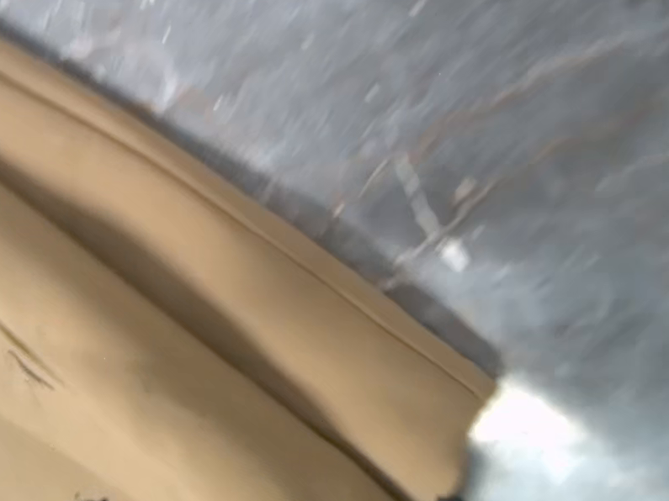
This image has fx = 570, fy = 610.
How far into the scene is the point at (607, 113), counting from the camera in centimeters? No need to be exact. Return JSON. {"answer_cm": 11}
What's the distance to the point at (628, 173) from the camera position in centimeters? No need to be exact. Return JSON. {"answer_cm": 11}
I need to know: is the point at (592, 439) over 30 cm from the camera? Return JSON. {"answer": false}
